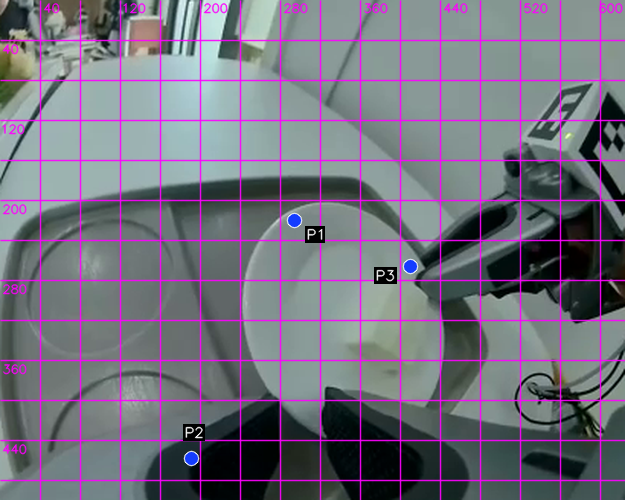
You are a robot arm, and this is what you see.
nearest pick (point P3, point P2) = point P2
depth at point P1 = 13.7 cm
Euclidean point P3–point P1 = 9.3 cm
